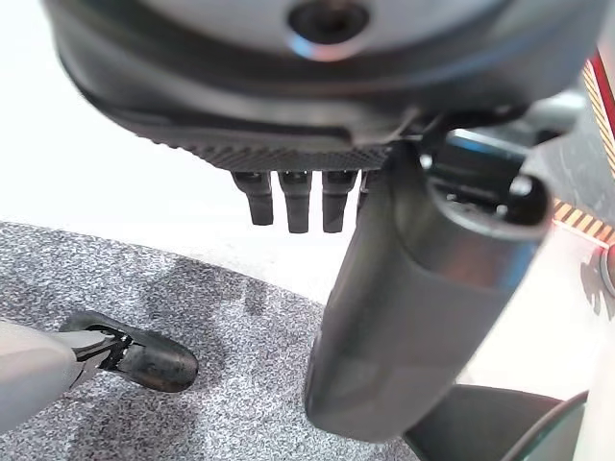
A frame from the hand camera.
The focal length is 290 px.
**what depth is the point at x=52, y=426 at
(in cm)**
Estimated at 38.3 cm.

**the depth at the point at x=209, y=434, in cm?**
44.7 cm from the camera.

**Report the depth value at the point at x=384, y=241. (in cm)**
Close to 5.7 cm.

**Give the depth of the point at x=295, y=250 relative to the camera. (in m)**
It's about 0.556 m away.

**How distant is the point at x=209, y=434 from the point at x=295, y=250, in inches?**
Close to 12.8 in.

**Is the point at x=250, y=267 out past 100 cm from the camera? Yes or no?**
no

